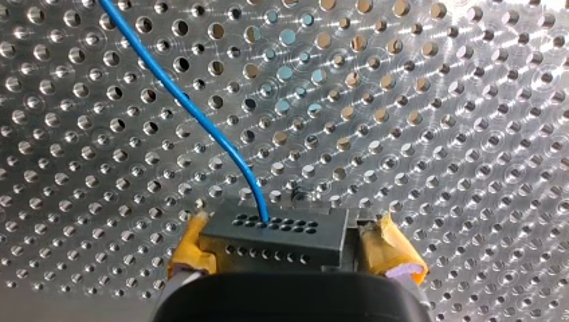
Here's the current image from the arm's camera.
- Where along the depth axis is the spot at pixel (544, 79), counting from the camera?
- The spot at pixel (544, 79) sits about 23.4 cm away.
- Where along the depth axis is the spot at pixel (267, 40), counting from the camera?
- The spot at pixel (267, 40) sits about 22.9 cm away.
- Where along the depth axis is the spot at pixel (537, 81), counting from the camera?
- The spot at pixel (537, 81) sits about 23.4 cm away.
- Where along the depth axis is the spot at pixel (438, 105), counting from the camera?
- The spot at pixel (438, 105) sits about 24.2 cm away.
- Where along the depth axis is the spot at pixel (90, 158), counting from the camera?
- The spot at pixel (90, 158) sits about 26.0 cm away.
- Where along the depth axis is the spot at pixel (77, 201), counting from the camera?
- The spot at pixel (77, 201) sits about 27.3 cm away.
